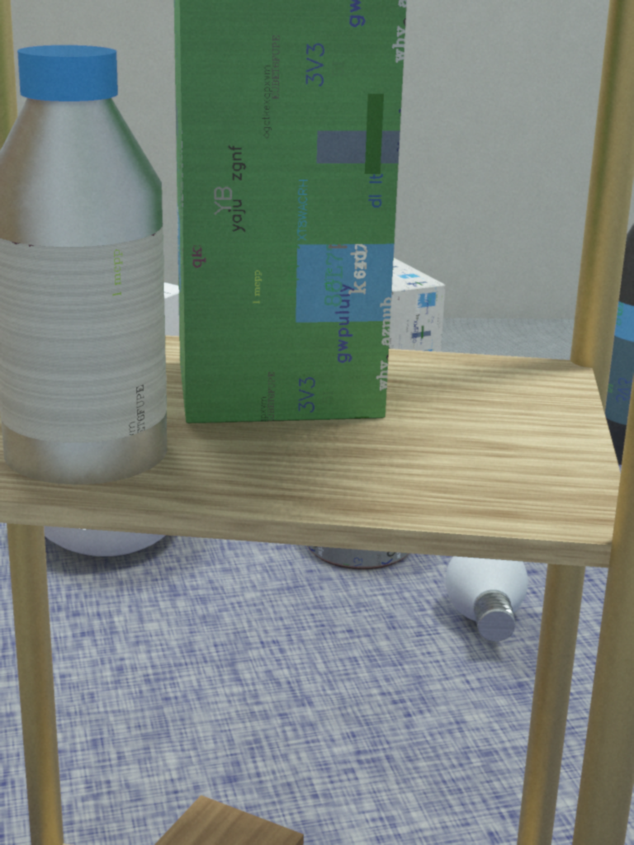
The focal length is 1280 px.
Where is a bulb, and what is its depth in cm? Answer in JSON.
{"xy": [487, 592], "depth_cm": 86.6}
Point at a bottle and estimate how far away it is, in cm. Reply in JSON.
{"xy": [79, 278], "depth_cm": 39.2}
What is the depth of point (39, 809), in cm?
65.7
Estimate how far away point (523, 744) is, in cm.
77.8
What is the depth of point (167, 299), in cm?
101.0
